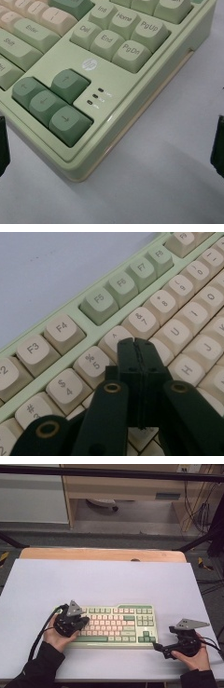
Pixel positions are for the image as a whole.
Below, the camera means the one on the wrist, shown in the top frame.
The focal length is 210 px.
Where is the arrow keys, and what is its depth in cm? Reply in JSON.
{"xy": [50, 102], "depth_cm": 11.9}
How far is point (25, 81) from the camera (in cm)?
13.2
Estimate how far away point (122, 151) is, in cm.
12.7
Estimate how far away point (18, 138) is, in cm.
14.5
